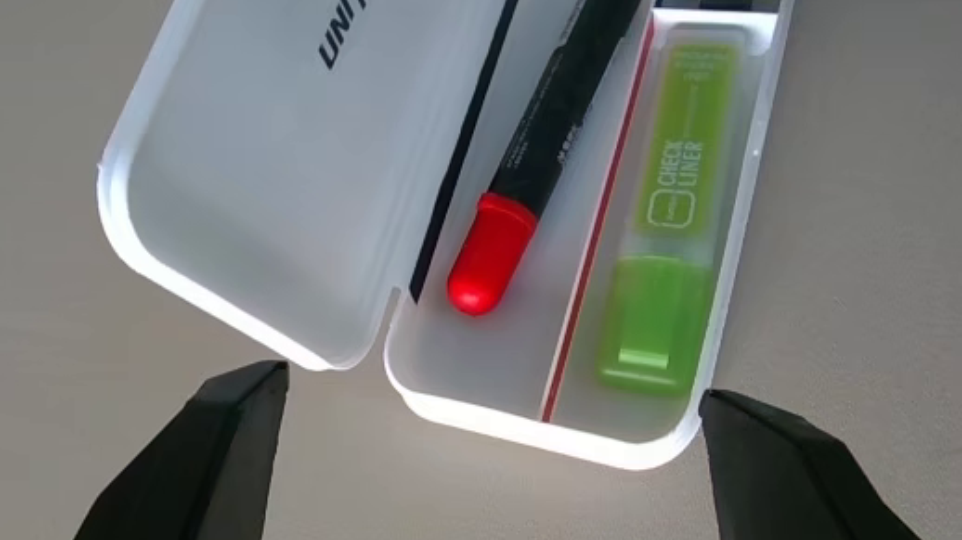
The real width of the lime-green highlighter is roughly 2 cm.
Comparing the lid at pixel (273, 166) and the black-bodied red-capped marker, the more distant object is the black-bodied red-capped marker.
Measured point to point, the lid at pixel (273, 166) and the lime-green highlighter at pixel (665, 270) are 10 cm apart.
